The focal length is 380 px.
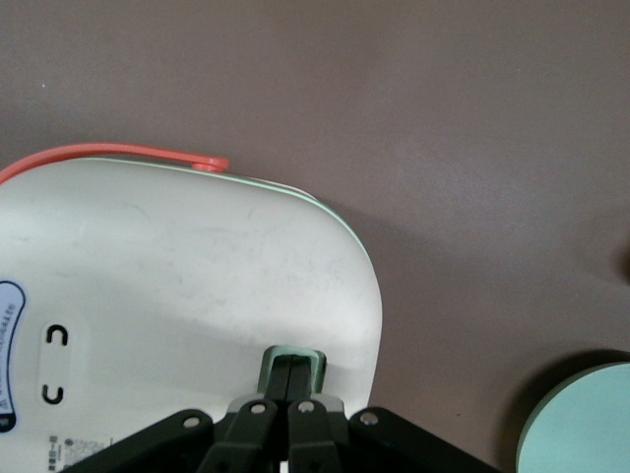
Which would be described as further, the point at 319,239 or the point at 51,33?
the point at 51,33

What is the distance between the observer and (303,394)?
0.121 m

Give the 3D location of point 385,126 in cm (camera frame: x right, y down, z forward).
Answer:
(5.5, -9.3, 31.9)

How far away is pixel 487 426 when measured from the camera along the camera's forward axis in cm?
36.6

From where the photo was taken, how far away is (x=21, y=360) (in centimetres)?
14.7

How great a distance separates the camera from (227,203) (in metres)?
0.152

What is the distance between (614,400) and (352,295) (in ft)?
1.176

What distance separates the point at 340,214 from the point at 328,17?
0.525 ft

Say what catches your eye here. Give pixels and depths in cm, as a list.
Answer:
- pale green button (287,350): 15.1 cm

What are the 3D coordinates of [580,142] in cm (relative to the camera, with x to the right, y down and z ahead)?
(22.7, -8.3, 32.7)

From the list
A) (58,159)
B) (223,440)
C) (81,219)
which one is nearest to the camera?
(223,440)

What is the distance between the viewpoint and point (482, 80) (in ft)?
1.035

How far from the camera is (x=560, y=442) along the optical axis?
361 mm

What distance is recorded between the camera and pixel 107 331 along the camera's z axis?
146mm

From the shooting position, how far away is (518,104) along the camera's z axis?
0.320 metres

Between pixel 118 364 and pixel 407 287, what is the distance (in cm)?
25.0

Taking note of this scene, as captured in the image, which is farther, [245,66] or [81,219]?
[245,66]

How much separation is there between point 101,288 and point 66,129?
23.6 centimetres
